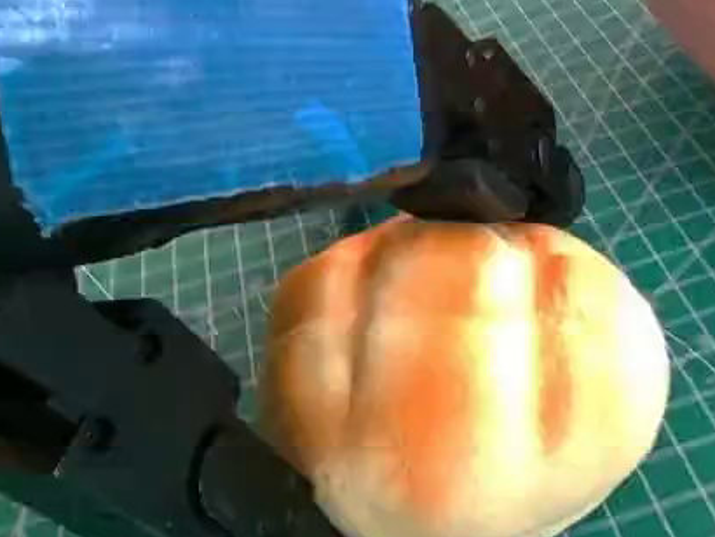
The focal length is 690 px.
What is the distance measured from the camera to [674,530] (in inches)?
4.82

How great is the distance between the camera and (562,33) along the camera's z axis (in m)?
0.226

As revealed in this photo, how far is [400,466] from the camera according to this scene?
0.100 metres

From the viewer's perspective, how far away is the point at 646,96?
19.8 centimetres

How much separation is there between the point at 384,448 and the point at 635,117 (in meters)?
0.140

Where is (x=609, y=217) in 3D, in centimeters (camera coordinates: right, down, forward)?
(6.5, -1.3, 17.3)

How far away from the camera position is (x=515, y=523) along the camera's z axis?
3.81 inches

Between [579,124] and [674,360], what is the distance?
0.082 m

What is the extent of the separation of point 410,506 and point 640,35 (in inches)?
7.16

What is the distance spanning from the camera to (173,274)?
196mm

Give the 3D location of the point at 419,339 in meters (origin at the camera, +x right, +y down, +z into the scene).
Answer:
(0.009, 0.010, 0.100)

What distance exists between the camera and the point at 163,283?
0.641 feet

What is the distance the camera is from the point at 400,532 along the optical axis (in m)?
0.101

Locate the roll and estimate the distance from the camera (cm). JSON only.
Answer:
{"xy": [466, 386], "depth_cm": 9.6}
